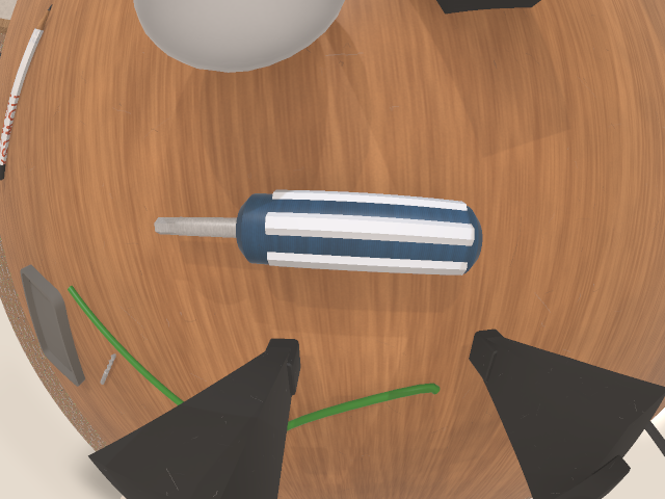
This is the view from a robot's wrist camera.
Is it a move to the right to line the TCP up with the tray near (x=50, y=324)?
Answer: no
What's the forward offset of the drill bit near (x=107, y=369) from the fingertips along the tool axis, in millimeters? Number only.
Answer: 26
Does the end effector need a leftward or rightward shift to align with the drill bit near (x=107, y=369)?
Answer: left
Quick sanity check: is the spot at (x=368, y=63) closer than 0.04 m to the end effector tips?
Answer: no
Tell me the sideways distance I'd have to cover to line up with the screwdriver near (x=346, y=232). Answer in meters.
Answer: 0.016 left
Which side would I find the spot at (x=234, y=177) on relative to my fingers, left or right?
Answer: left
